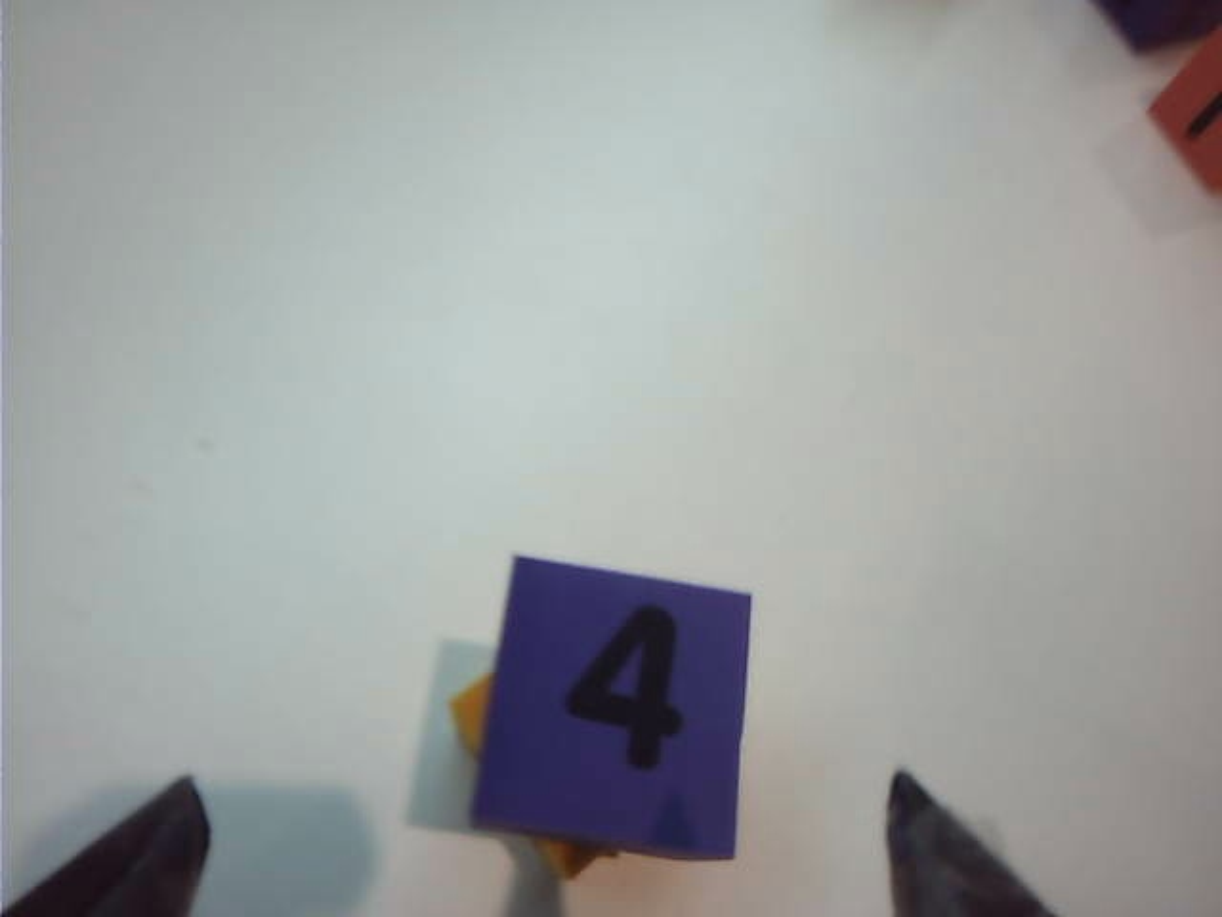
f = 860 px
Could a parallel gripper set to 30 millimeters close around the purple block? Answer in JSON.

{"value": false}

